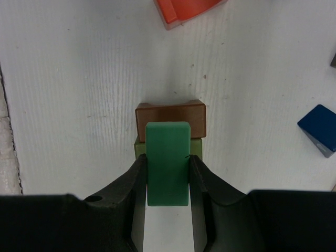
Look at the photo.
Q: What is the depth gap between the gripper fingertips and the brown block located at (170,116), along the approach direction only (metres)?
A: 0.038 m along the approach axis.
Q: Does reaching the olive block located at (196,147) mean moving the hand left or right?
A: From what I can see, right.
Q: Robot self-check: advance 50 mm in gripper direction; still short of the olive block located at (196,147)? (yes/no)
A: no
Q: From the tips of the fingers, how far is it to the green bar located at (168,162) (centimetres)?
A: approx 1.2 cm
